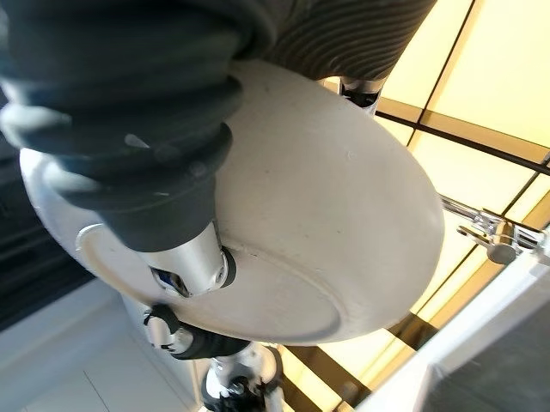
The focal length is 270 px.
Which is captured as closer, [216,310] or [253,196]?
[253,196]

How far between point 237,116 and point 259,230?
0.162 feet

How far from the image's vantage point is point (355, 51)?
3.62 inches

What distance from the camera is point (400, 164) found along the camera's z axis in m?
0.103

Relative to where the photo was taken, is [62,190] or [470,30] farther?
[470,30]

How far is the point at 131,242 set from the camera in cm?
8.4

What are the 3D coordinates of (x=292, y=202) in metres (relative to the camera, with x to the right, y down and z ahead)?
(0.013, -0.007, 0.111)

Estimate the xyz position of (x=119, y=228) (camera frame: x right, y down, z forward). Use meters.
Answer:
(-0.042, 0.003, 0.080)

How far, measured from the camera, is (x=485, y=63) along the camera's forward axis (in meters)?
0.553

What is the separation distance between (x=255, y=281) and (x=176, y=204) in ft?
0.314

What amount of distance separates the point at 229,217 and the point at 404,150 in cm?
7.5

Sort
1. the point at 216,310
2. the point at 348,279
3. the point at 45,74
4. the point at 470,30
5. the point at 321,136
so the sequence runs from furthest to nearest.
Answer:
1. the point at 470,30
2. the point at 216,310
3. the point at 348,279
4. the point at 321,136
5. the point at 45,74

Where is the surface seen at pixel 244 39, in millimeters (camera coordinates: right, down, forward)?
(-4, -39, 59)

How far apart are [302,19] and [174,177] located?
60 mm

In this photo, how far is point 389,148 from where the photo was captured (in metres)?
0.099

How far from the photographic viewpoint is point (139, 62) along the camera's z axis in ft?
0.164

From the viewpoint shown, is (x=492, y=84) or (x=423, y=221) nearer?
(x=423, y=221)

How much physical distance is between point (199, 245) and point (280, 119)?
0.052 metres

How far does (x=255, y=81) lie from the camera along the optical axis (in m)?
0.081

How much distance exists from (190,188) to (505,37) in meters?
0.741

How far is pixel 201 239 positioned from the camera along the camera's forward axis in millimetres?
91

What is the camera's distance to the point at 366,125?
3.68 inches

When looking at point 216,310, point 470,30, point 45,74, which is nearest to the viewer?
point 45,74
